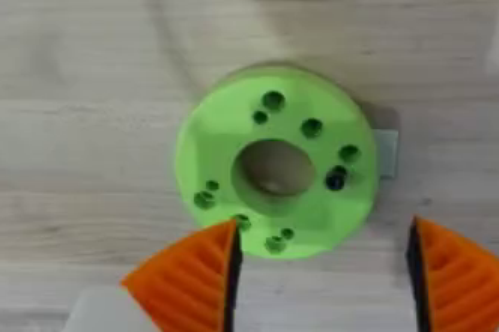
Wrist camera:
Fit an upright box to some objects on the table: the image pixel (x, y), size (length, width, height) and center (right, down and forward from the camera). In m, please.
1. green round disc: [302, 110], [0.085, 0.084, 0.027], [0.014, -0.001, 0.243] m

